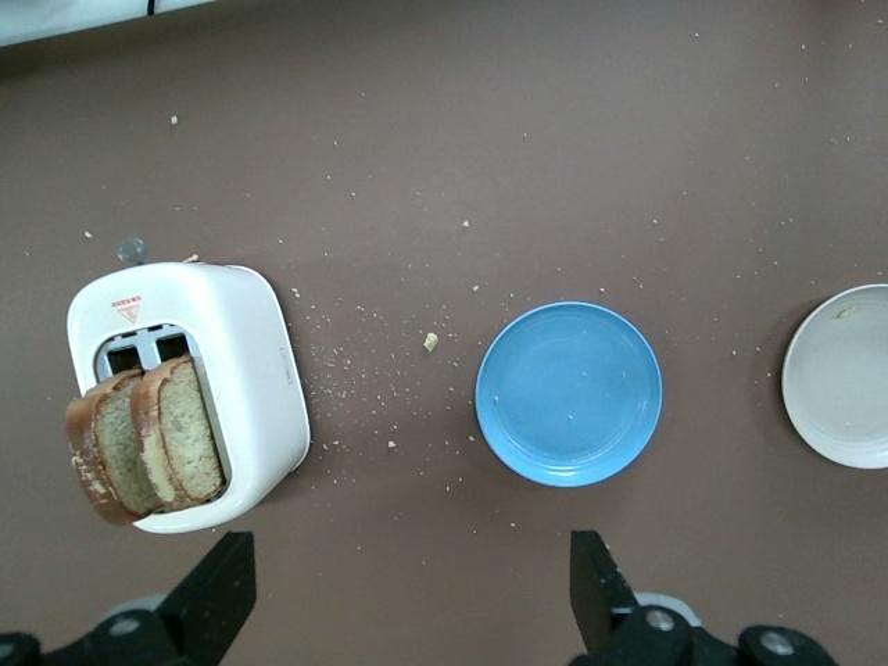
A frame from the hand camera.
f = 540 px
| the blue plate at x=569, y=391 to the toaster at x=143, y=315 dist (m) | 0.41 |
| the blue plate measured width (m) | 0.20 |
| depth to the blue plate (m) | 0.58 |
